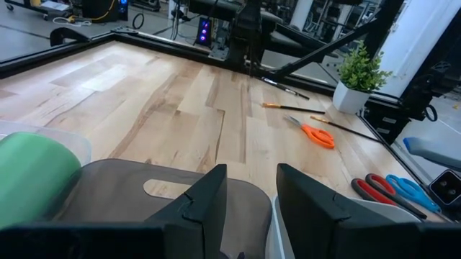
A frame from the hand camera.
Q: Am I to the right of the green bottle at (32, 173), meaning I should slide left? Answer yes or no.
A: yes
Q: So how far away from us is the dark bin at (144, 191) in this picture?
A: That's 25.5 cm.
Q: In this picture, the dark bin at (144, 191) is left of the gripper or right?
A: That's left.
Q: Compute the distance along the gripper's forward axis from the finger tips to the green bottle at (32, 173).
A: About 6.4 cm, forward only.
Q: on the wrist cam picture how far up or down is the green bottle at (32, 173) from where the fingers aim
A: Move 3.8 cm down.
